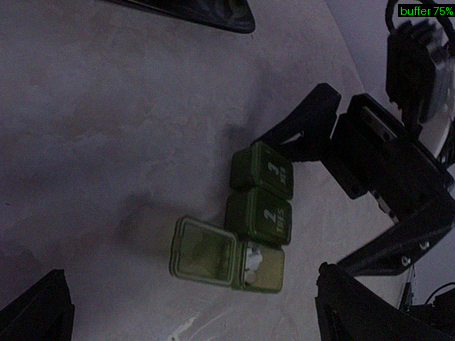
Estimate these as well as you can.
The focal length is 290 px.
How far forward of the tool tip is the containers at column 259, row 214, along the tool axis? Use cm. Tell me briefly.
Still 5.9 centimeters.
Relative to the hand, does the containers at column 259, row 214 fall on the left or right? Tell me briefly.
Looks like right.
